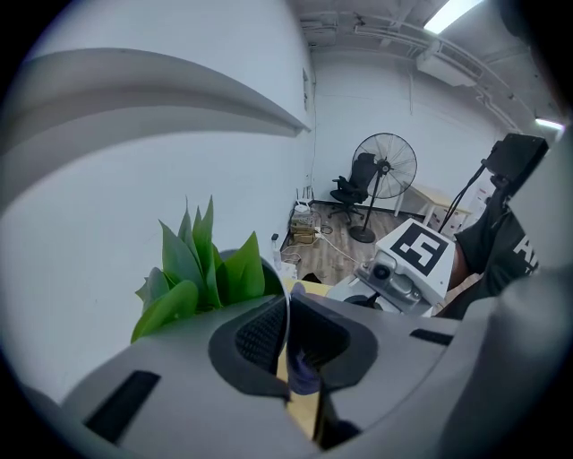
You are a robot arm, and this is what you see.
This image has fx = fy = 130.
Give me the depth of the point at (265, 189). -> 42.3 inches
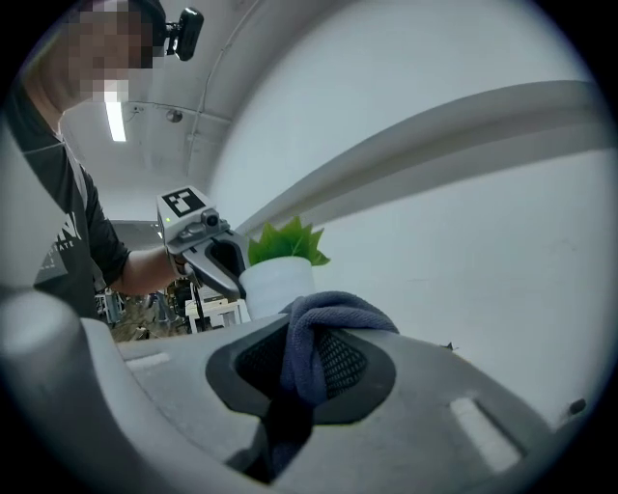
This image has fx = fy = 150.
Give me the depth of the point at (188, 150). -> 64.4 inches
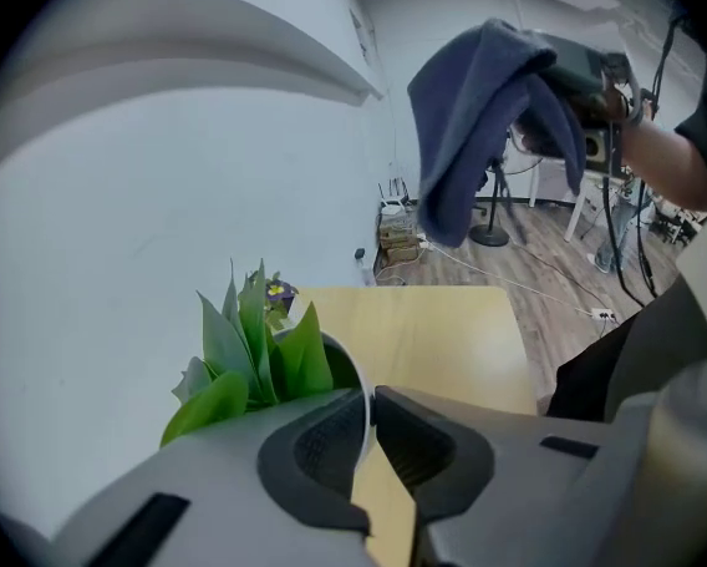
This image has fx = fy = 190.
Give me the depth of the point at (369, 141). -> 62.6 inches
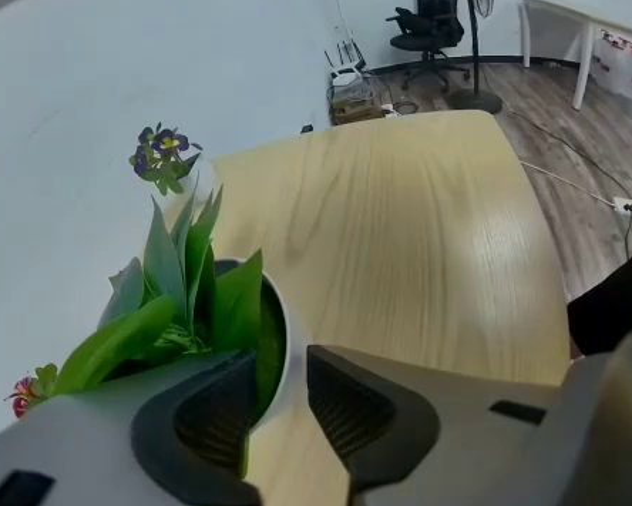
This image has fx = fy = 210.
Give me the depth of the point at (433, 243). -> 8.0 inches
